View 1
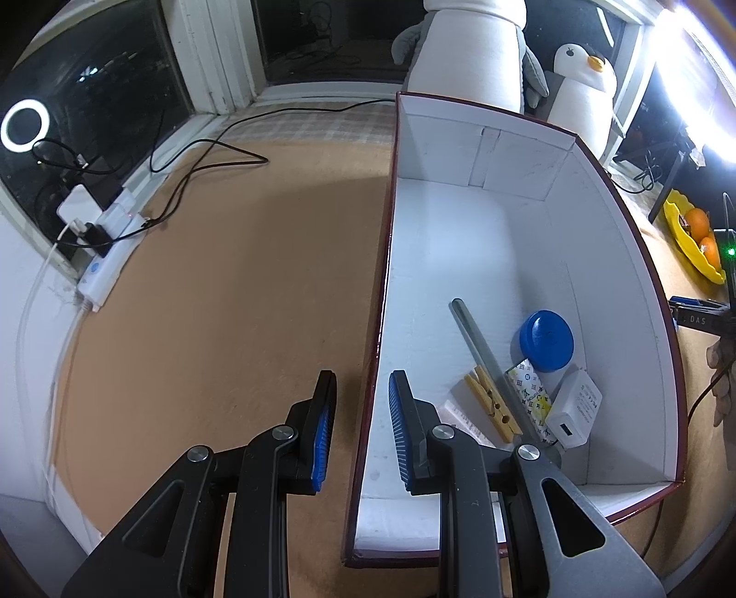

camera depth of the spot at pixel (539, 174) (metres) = 0.241
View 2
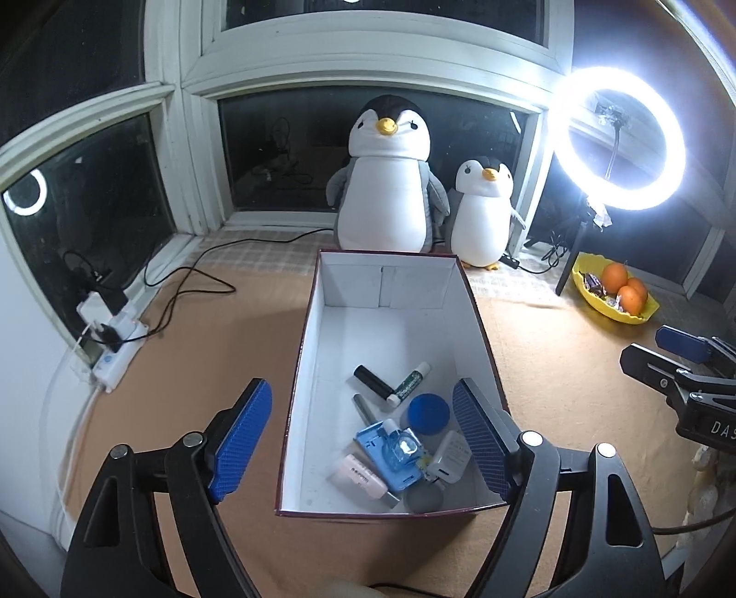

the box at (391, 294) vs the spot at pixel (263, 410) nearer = spot at pixel (263, 410)
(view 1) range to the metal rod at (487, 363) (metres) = 0.190
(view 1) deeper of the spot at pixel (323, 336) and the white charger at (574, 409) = spot at pixel (323, 336)
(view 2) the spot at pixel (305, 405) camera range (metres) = 0.284
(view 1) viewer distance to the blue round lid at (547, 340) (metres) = 0.184
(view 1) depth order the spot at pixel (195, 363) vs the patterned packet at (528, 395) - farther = spot at pixel (195, 363)
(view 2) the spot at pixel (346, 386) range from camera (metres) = 0.335
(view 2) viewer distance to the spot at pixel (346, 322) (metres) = 0.409
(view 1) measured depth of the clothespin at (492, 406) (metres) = 0.172
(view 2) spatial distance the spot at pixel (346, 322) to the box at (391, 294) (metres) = 0.078
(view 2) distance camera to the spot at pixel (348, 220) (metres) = 0.471
